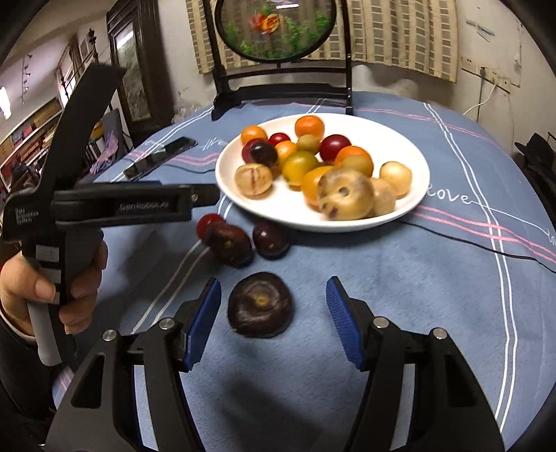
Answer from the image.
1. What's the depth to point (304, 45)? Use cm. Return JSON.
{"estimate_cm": 35.8}
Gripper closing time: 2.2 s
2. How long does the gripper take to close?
2.2 seconds
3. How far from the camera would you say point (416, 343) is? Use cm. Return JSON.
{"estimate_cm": 6.3}
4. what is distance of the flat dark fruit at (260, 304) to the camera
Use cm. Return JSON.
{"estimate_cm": 13.1}
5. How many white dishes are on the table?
There is one white dish on the table.
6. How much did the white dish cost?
I can't tell the dish's price from a photo.
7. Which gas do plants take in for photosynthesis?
Plants take in carbon dioxide for photosynthesis.
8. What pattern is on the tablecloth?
The tablecloth has thin stripes running across it.
